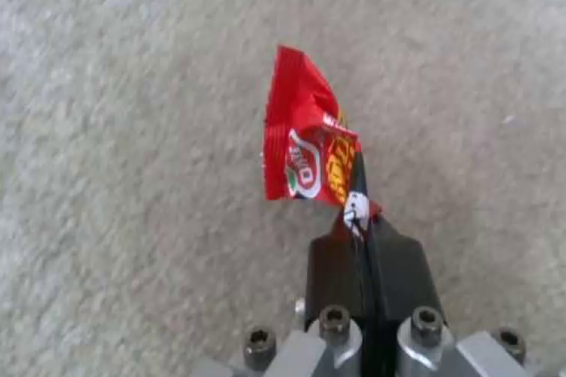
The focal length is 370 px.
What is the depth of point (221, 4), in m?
0.162
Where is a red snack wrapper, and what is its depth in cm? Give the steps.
Location: (308, 146)
Edges: (265, 121), (350, 130)
Apparent size = sqrt((350 - 265)^2 + (130 - 121)^2) = 85 px
Actual size: about 2.9 cm
Depth = focal length * actual size / apparent size = 370 * 2.9 / 85 = 12.6 cm
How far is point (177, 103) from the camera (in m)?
0.149
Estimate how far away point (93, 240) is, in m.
0.133
